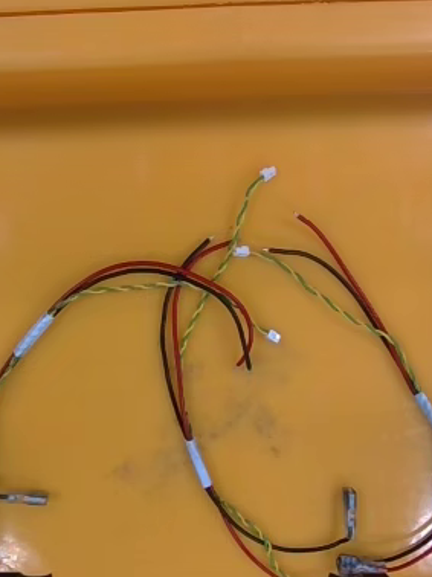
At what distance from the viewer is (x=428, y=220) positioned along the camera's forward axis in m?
0.254

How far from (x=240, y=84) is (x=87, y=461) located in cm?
17.0

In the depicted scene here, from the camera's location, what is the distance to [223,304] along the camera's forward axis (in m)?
0.254

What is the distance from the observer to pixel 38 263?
24.5cm

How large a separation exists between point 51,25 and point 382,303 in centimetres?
16.9

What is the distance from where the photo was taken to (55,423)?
260mm

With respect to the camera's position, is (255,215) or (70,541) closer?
(255,215)

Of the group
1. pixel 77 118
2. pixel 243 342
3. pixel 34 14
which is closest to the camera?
pixel 34 14

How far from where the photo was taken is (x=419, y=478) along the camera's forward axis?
279mm

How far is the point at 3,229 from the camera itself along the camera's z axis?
241mm

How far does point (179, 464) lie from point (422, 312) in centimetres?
12.6

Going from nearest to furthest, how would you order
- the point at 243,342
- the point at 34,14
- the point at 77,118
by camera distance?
the point at 34,14 → the point at 77,118 → the point at 243,342

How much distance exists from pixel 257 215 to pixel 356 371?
0.082 m

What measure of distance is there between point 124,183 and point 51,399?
0.319 feet

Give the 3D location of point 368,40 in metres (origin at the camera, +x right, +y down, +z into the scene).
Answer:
(0.044, -0.071, 0.175)

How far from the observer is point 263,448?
27.0 cm

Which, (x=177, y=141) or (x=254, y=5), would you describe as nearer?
(x=254, y=5)

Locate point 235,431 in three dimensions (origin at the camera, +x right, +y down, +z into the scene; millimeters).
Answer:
(9, 63, 267)

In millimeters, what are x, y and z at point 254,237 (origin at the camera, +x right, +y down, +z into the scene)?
(16, -21, 250)

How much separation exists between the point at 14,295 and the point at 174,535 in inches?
5.18

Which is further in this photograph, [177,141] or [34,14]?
[177,141]

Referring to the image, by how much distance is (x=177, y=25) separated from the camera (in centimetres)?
17.1

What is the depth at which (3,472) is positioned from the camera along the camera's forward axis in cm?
26.3
